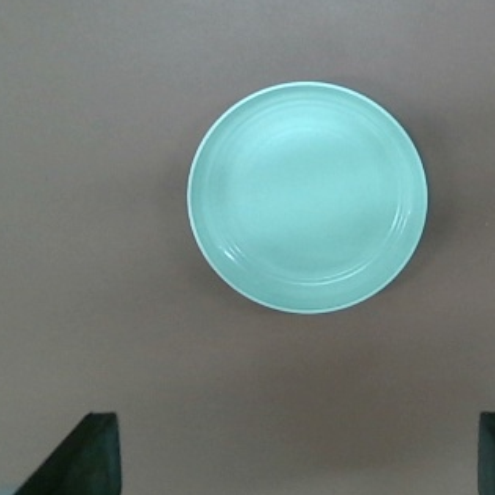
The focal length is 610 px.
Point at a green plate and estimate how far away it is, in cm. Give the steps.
Position in the image: (308, 197)
Opposite edges: (201, 250), (412, 144)
Apparent span = √((412 − 201)² + (250 − 144)²) = 236 px
Real span ≈ 19.6 cm
Depth = focal length × real span / apparent span = 610 × 19.6 / 236 = 50.7 cm
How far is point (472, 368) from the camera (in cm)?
57.2
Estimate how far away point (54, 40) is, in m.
0.490
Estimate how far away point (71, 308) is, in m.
0.546
